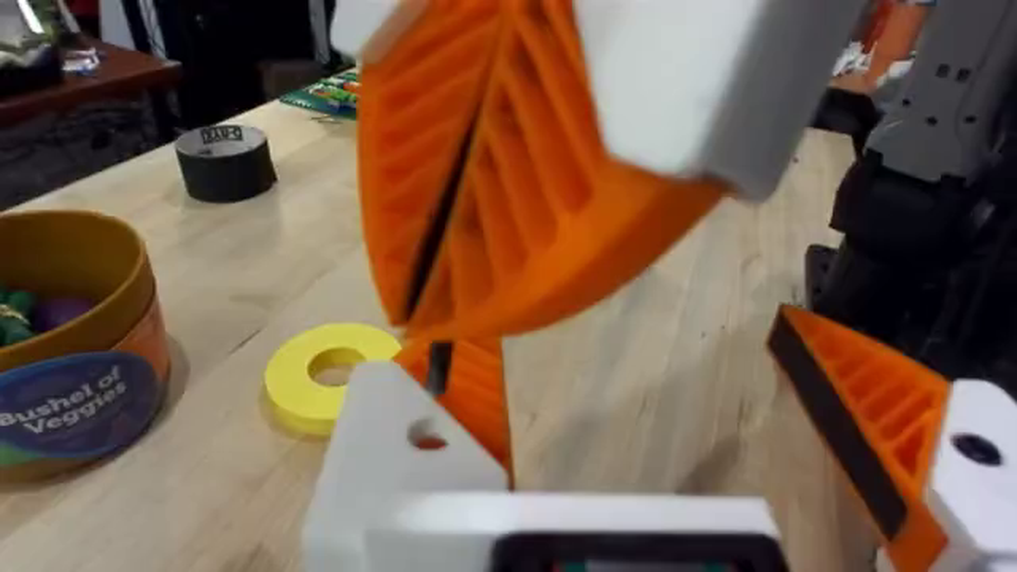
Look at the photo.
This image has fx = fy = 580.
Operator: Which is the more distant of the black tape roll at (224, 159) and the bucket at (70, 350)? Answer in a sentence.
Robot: Ranking the black tape roll at (224, 159) and the bucket at (70, 350) by depth, the farther comes out as the black tape roll.
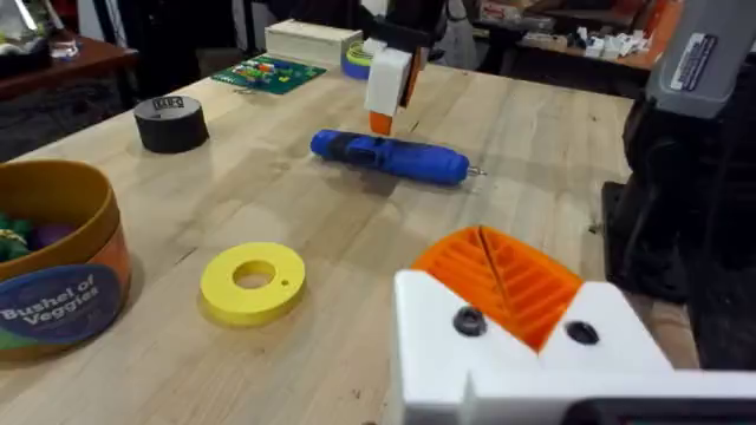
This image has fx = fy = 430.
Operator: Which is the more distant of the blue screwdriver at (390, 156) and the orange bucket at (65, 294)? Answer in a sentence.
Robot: Ranking the blue screwdriver at (390, 156) and the orange bucket at (65, 294) by depth, the farther comes out as the blue screwdriver.
